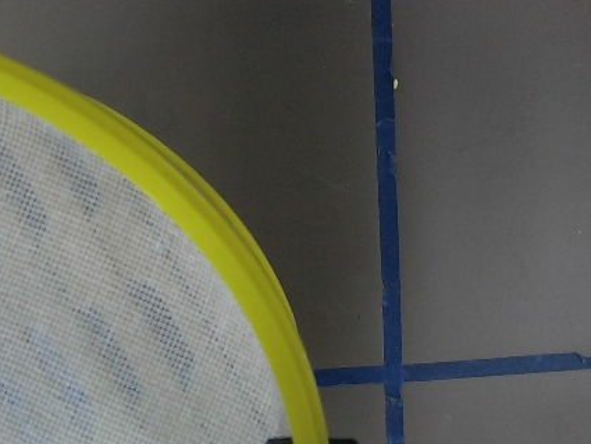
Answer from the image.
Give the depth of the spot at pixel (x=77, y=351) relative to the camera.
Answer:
16.9 centimeters
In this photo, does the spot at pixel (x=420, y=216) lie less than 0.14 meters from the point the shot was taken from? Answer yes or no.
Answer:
No
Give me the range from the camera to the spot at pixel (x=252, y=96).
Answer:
32.8 centimeters
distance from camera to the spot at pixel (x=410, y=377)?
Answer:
35.4 centimeters
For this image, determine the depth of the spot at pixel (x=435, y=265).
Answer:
34.7 centimeters
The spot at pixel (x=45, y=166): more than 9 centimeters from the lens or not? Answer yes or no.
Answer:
Yes
